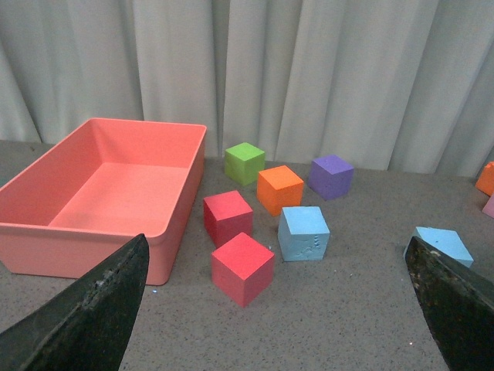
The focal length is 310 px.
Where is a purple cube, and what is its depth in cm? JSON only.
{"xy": [332, 174], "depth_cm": 56.8}
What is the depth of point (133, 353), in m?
0.337
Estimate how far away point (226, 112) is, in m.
0.657
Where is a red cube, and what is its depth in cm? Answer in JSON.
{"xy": [242, 264], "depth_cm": 37.8}
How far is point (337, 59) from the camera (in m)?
0.604
